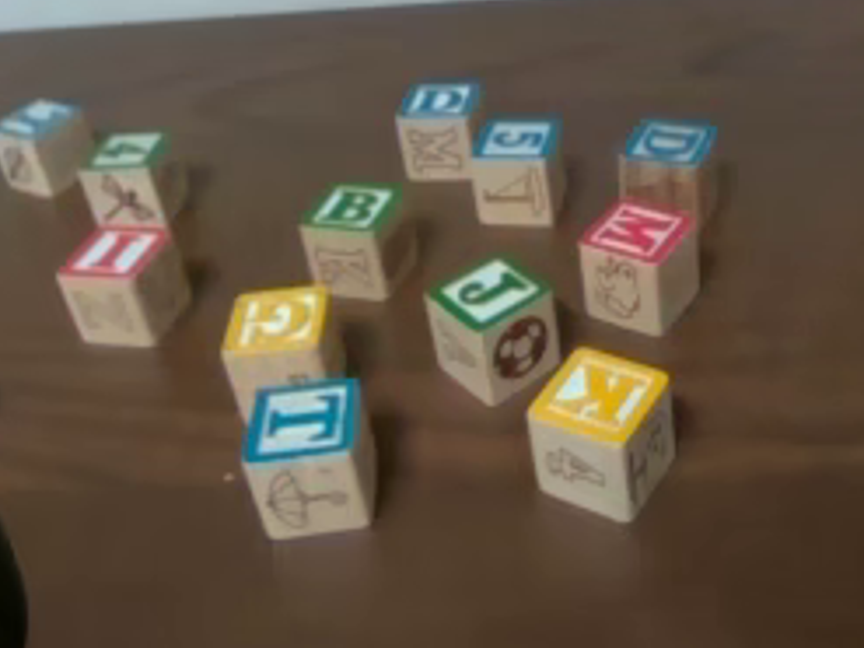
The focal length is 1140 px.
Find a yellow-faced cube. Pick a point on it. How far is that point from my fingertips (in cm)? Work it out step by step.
Where the fingertips would meet: at (556, 580), depth ~ 9.5 cm
Yellow-faced cube: at (606, 446), depth ~ 29.7 cm
Ahead = object depth - fingertip depth = 29.7 - 9.5 = 20.2 cm
Right of the fingertips ~ 1.3 cm
Down from the fingertips ~ 3.9 cm
Distance = sqrt(ahead**2 + right**2 + down**2) = sqrt(20.2**2 + 1.3**2 + 3.9**2) = 20.6 cm
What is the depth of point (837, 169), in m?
0.449
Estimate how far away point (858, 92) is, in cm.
50.0
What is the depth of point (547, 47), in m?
0.571
